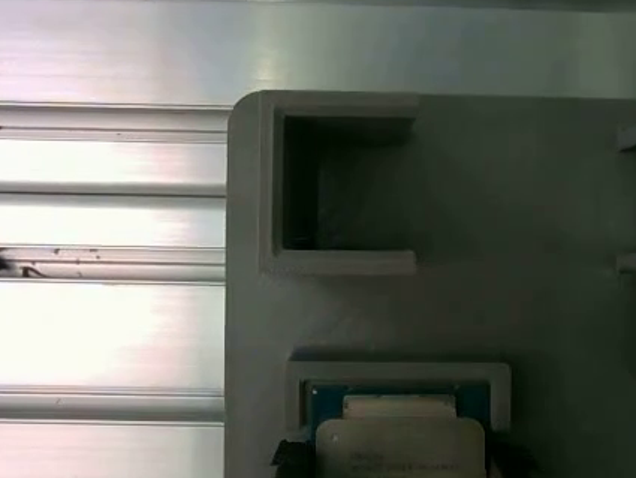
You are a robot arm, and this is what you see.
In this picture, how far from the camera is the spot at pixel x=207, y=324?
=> 169 millimetres.
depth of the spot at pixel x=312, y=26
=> 167 millimetres.
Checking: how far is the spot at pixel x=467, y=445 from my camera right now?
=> 141 millimetres.
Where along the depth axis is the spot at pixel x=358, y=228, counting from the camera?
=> 161 millimetres.
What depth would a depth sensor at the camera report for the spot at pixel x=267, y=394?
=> 162 millimetres.
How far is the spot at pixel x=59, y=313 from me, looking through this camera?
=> 173 millimetres.
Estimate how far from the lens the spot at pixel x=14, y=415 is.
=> 175 millimetres.
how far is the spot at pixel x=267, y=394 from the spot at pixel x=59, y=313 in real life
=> 64 millimetres.
